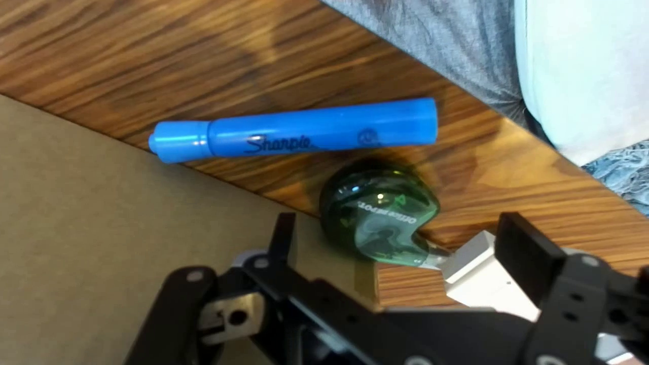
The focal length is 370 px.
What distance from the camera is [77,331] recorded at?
0.110 metres

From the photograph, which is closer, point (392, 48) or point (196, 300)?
point (196, 300)

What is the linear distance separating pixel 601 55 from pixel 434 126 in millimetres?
400

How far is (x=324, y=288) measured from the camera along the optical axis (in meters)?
0.095

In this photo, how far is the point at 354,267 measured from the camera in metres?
0.183

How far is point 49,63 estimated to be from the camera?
0.153 m

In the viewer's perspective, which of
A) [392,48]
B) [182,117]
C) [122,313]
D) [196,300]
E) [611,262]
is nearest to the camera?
[196,300]

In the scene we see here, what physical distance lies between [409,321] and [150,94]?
13.8 centimetres

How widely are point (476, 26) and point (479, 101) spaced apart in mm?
494

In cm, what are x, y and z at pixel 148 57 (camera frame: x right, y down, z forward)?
(-7.1, -5.1, 14.9)

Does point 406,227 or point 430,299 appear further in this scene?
point 430,299

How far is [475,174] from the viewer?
0.173m

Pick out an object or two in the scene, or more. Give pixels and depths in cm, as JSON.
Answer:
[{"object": "blue marker", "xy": [314, 129], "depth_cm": 14.8}, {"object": "table", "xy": [512, 172], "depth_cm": 17.1}, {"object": "cardboard box", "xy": [101, 213], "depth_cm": 14.2}]

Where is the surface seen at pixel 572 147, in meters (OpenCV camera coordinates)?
(0.328, -0.050, 0.497)

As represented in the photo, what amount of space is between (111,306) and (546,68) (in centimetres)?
51.6

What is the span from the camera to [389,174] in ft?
0.533

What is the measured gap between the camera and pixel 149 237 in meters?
0.143

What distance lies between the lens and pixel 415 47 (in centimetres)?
59.5
